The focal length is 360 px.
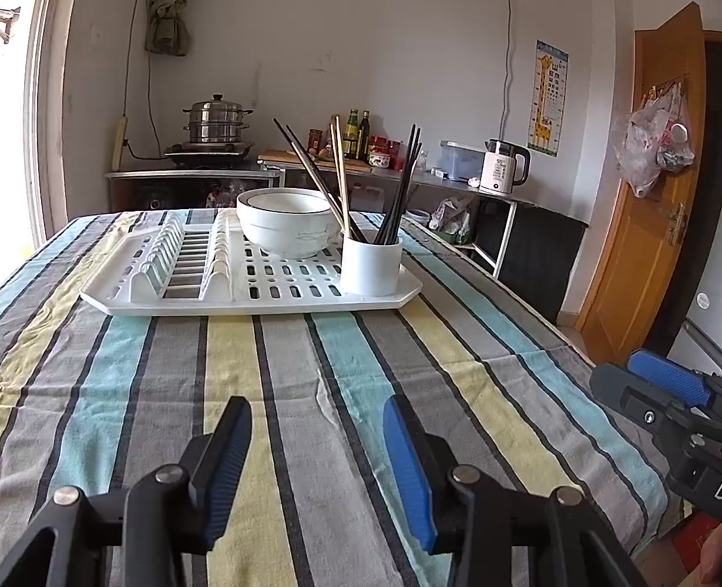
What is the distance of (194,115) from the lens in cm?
126.9

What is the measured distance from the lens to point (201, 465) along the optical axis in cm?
7.5

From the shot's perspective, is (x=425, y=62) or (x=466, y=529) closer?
(x=466, y=529)

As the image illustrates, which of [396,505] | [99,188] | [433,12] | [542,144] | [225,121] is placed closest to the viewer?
[396,505]

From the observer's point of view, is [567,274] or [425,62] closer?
[425,62]

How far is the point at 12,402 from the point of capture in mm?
169

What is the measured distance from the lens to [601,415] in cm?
28.5

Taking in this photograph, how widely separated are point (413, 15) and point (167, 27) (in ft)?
3.99

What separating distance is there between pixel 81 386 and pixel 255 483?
16.0 cm

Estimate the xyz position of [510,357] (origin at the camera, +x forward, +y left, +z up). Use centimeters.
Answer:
(35.6, -16.0, -6.5)

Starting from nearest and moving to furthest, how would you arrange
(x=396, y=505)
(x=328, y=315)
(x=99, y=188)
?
(x=396, y=505) < (x=328, y=315) < (x=99, y=188)

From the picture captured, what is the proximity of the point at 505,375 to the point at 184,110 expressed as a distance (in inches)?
66.77

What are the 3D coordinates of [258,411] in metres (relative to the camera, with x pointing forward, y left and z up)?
(0.236, 0.071, -0.082)

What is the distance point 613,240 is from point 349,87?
5.626 ft

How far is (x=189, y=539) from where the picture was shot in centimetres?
5.5

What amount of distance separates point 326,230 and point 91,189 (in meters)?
1.19

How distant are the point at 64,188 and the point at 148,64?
81.0cm

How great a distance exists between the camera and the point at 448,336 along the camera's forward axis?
1.227 ft

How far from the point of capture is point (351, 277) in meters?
0.40

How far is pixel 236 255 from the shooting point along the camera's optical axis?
0.47 metres

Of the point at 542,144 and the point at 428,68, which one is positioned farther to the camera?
the point at 542,144

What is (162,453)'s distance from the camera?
18.3cm

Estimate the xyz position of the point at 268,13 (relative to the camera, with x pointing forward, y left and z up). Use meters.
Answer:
(1.354, 0.401, 1.400)
